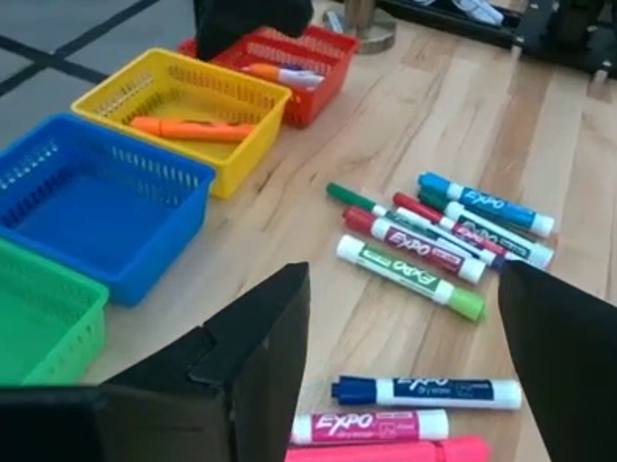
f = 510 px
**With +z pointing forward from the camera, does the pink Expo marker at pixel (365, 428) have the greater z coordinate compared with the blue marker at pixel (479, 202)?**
No.

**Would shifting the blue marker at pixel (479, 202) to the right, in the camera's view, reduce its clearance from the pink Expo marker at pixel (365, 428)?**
No.

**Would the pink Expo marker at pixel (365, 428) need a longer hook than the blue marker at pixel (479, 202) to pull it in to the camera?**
No.

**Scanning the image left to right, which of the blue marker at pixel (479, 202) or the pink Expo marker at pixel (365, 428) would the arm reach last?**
The blue marker.

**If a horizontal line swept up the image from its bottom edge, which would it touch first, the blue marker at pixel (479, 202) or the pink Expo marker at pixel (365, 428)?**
The pink Expo marker.

